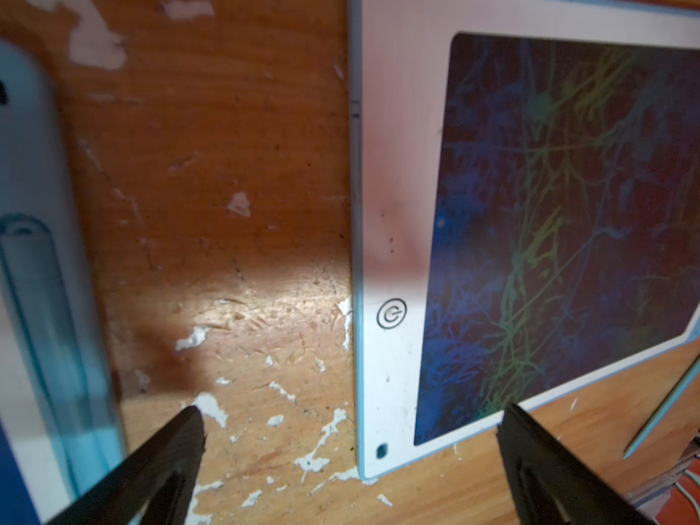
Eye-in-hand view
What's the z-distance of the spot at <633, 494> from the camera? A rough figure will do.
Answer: 38 centimeters
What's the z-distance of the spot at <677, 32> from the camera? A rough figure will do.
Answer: 11 centimeters
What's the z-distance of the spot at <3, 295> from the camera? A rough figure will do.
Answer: 7 centimeters
